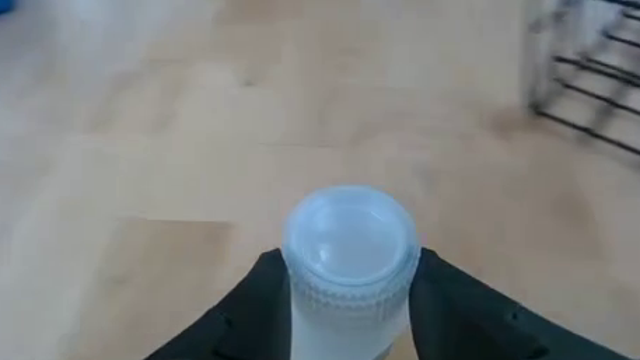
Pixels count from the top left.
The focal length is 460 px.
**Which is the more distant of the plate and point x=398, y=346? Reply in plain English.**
I'd need a view that shows the plate, and this one doesn't.

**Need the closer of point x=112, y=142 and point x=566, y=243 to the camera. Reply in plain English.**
Closer: point x=566, y=243

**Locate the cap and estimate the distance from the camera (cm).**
x=352, y=236, 10.0 centimeters

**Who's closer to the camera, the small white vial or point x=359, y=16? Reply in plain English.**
The small white vial is nearer the lens.

